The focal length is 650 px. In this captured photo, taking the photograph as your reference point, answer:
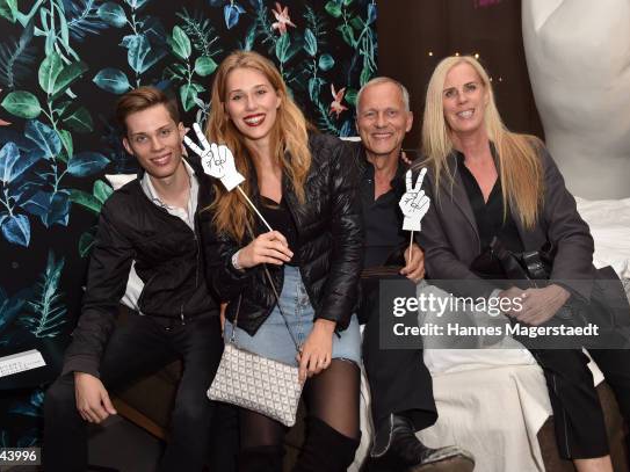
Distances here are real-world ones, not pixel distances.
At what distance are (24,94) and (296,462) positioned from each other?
1752 millimetres

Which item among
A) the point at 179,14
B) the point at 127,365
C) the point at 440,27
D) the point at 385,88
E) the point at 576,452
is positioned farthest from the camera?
the point at 440,27

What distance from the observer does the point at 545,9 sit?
363cm

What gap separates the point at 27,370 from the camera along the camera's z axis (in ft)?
7.29

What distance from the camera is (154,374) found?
7.15 feet

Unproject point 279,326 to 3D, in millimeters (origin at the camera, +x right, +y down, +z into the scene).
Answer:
(-104, 260, 1882)

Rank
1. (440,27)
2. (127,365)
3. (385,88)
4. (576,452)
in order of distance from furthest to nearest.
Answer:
(440,27), (385,88), (127,365), (576,452)

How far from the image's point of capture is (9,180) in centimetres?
253

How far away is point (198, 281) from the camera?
218 centimetres

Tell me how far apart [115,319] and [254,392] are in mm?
626

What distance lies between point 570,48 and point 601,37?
0.16 m

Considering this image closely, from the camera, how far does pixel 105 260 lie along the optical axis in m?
2.07

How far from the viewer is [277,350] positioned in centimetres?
185

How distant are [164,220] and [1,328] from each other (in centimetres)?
93

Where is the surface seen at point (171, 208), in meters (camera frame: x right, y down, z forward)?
(-0.47, -0.09, 2.14)

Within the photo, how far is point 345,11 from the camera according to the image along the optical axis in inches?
171

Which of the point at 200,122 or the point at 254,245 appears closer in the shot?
the point at 254,245

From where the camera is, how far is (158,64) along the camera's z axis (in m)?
3.03

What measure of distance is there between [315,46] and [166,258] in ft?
7.73

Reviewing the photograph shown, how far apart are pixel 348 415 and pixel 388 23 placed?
3.49m

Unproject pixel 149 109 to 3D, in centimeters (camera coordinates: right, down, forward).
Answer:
(-54, -41, 211)

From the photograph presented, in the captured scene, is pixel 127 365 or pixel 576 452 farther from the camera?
pixel 127 365

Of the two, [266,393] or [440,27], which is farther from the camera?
[440,27]
